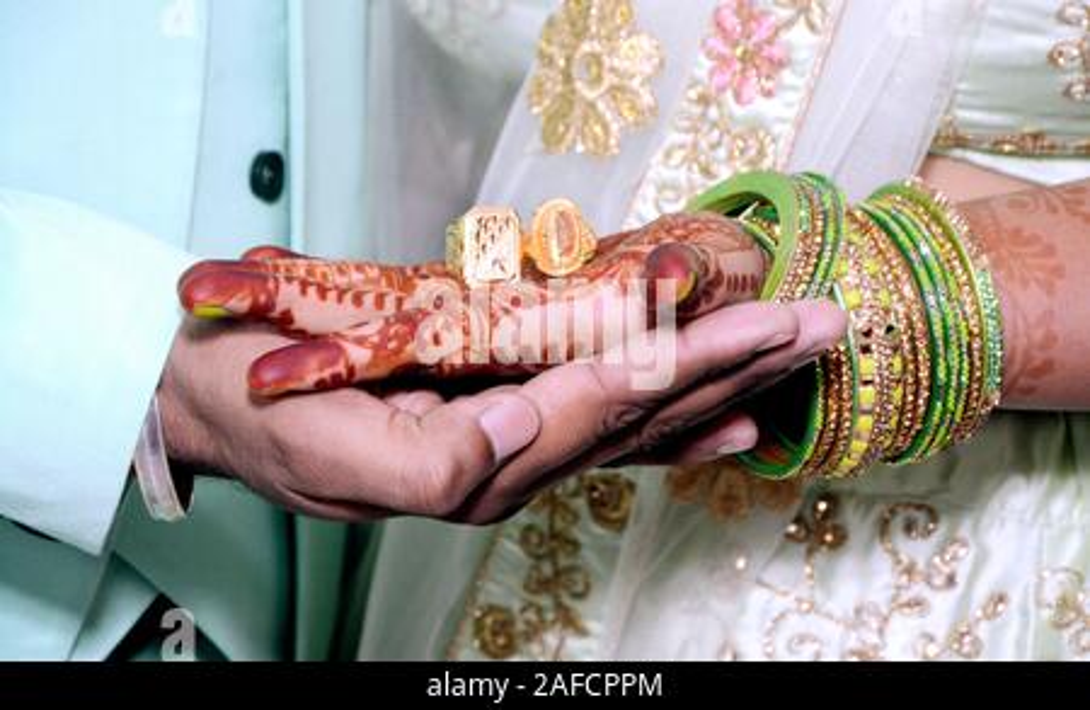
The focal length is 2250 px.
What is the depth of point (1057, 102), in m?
0.652
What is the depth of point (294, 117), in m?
0.701
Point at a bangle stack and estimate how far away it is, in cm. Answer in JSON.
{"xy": [890, 333], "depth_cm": 60.2}
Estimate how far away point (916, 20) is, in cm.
65.0
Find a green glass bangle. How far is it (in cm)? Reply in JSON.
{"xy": [933, 333], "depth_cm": 60.3}
